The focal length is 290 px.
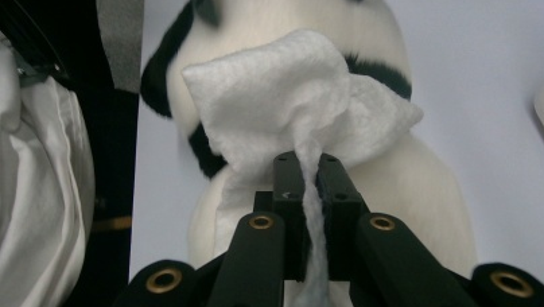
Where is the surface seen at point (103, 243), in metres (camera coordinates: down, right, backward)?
(0.091, -0.172, -0.297)

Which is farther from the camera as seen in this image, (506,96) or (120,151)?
(120,151)

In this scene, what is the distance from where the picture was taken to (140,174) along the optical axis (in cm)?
22.9

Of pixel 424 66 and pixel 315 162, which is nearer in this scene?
pixel 315 162

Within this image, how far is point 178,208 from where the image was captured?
0.214 meters

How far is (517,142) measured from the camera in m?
0.240

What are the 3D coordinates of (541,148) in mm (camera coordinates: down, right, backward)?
(-4, 222, -237)

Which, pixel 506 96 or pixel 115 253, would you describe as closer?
pixel 506 96

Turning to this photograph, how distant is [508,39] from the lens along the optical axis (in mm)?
308

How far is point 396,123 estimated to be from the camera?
11.4 cm

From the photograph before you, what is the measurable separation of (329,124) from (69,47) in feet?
1.644

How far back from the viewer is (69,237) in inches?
10.21

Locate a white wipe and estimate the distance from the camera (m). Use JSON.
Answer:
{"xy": [292, 98], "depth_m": 0.104}

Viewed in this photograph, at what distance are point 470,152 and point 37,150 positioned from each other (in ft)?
1.243

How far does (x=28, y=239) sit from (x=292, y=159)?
0.259m

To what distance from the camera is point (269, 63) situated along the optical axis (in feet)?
0.309

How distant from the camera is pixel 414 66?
0.943 feet

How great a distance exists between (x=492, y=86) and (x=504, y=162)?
0.085 meters
